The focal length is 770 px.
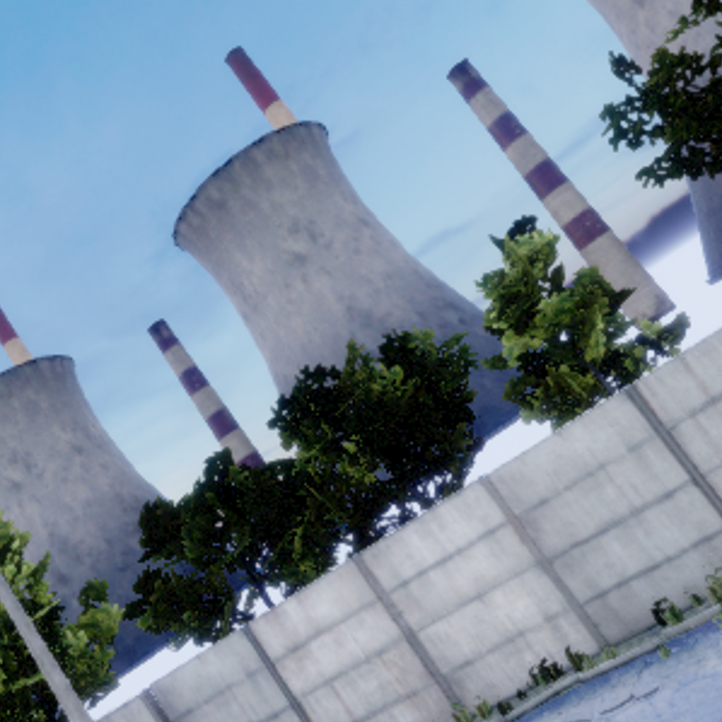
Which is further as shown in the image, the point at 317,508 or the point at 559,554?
the point at 317,508

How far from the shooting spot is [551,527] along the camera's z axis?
14.6m

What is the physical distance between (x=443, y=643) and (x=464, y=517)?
250 centimetres

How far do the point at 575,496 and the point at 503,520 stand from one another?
132cm

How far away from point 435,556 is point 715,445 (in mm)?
5068

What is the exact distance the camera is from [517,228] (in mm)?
20121

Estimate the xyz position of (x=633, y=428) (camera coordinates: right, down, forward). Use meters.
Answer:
(4.52, 1.28, 14.33)

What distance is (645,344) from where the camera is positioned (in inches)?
733

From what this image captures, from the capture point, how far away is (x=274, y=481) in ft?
63.1

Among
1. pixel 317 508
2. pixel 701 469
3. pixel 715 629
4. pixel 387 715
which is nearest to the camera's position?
pixel 715 629

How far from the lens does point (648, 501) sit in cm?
1432

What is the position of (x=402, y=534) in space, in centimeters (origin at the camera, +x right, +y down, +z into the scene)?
(69, 346, 1517)

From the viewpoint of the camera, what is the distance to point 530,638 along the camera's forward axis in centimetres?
1473

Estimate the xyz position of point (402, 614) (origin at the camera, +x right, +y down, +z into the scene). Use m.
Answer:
(0.70, 5.04, 15.16)

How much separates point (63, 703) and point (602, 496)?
453 inches

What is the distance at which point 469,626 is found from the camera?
14.9 metres

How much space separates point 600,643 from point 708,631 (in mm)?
2003

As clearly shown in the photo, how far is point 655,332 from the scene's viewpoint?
19.0 meters

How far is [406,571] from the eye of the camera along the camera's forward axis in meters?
15.1

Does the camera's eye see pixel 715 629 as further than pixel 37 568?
No

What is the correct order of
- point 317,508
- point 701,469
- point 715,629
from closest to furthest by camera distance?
point 715,629, point 701,469, point 317,508

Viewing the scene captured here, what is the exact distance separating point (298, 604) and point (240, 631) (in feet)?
4.78

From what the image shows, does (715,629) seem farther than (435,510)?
No
